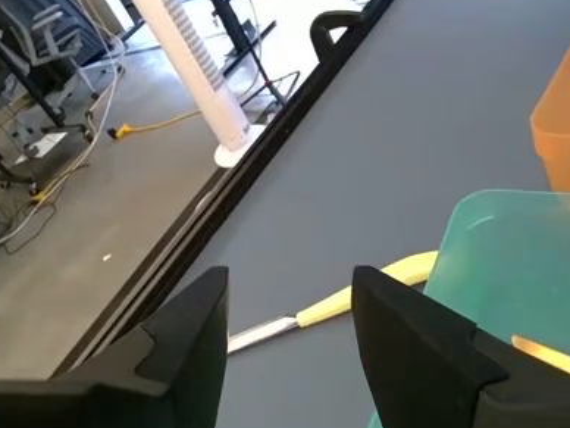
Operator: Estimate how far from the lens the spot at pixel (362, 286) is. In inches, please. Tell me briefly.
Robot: The spot at pixel (362, 286) sits 3.9 in from the camera.
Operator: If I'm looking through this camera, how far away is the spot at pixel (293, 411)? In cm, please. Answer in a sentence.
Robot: The distance between the lens and the spot at pixel (293, 411) is 29.3 cm.
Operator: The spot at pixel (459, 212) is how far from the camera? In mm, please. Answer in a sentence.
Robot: Seen from the camera, the spot at pixel (459, 212) lies at a depth of 261 mm.
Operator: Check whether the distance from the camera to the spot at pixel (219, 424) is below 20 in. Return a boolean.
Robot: true
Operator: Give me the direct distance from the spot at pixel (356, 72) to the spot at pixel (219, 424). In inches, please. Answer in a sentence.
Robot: The 3D distance between the spot at pixel (356, 72) and the spot at pixel (219, 424) comes to 16.1 in.
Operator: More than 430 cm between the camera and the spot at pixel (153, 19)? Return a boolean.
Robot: false
